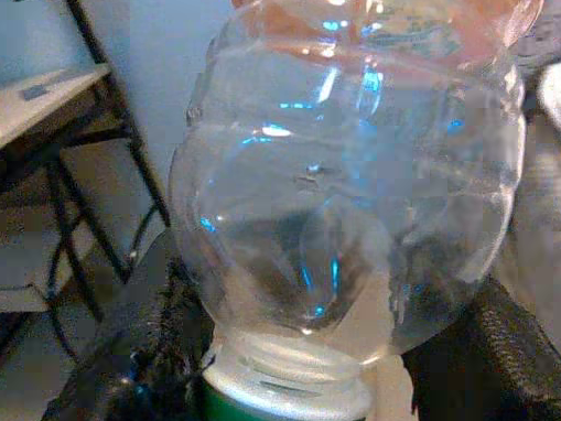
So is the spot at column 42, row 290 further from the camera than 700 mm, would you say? Yep.
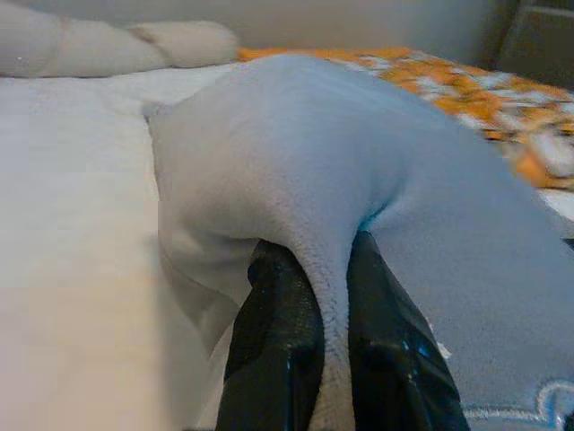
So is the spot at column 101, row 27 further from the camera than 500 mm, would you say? Yep.
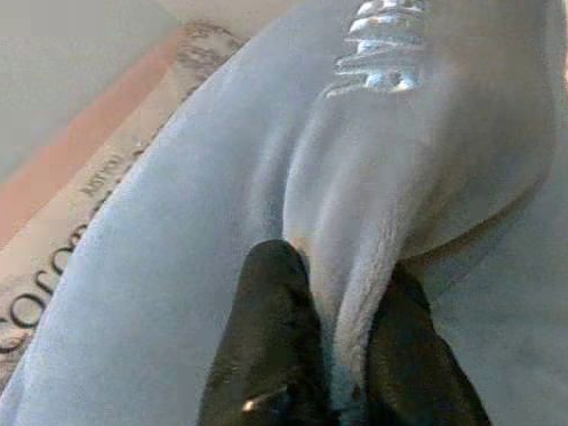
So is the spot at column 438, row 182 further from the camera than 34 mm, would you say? Yep.
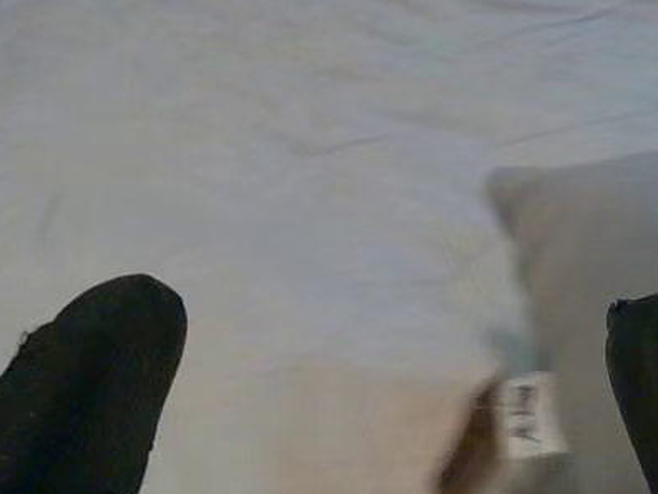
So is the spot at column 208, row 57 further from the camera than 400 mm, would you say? Yep.
